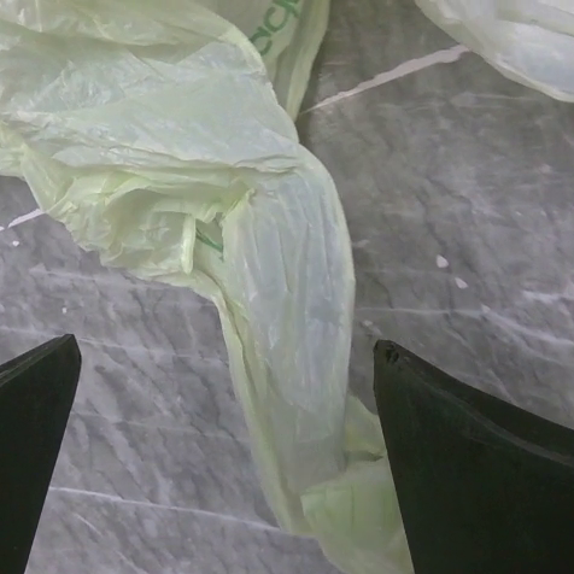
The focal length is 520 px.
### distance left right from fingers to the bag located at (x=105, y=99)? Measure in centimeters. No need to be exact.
3 left

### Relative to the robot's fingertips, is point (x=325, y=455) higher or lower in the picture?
lower

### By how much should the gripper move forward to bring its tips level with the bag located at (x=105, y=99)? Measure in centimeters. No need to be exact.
6

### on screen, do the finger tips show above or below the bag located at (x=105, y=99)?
below

